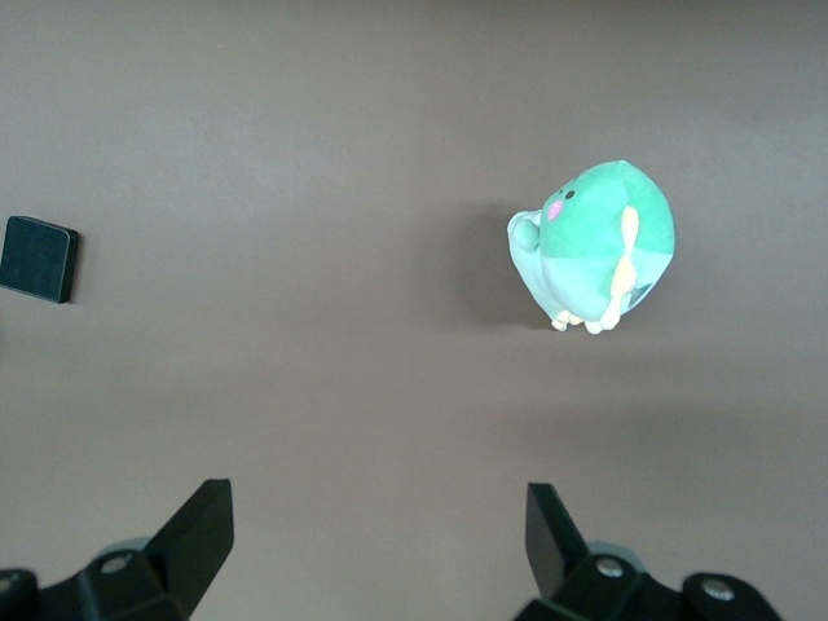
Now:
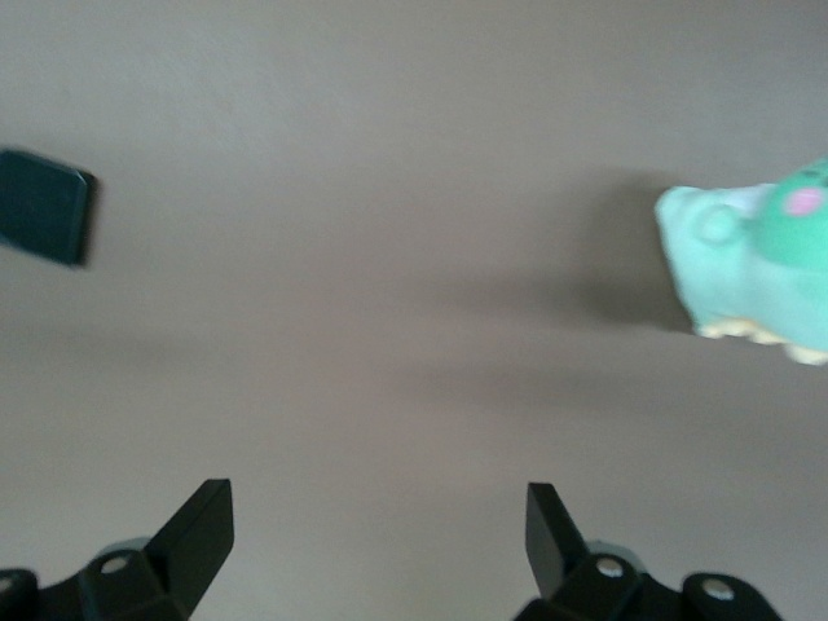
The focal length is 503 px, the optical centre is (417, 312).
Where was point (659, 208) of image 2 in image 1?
[508, 230]
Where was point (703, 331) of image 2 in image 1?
[555, 325]
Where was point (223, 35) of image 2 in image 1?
[169, 126]
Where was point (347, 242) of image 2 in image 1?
[268, 272]
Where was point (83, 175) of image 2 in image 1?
[69, 232]
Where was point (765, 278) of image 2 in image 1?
[547, 269]
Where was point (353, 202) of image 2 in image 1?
[271, 241]
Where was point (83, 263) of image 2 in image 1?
[69, 301]
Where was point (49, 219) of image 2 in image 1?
[43, 267]
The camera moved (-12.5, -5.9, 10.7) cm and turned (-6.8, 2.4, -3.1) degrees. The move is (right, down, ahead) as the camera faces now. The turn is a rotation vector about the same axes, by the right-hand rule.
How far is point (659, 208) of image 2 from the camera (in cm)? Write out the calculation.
In image 1: (508, 230)
Lens distortion: small
Corrected for the turn = (508, 230) rotated by (6.8, -2.4, 3.1) degrees = (494, 173)
Shift in x = 494 - 659 = -165 px
Pixels from centre = 494 - 417 = 77 px
Depth = (focal length * move right - pixels from centre * move ahead) / shift = (503 * (-12.5) - 77 * 10.7) / (-165) = (-6287.5 - 823.9) / (-165) = -7111.4 / (-165) = 43.1 cm
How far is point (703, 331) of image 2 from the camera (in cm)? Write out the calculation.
In image 1: (555, 325)
Lens distortion: small
Corrected for the turn = (555, 325) rotated by (6.8, -2.4, 3.1) degrees = (534, 272)
Shift in x = 534 - 703 = -169 px
Pixels from centre = 534 - 417 = 117 px
Depth = (focal length * move right - pixels from centre * move ahead) / shift = (503 * (-12.5) - 117 * 10.7) / (-169) = (-6287.5 - 1251.9) / (-169) = -7539.4 / (-169) = 44.6 cm
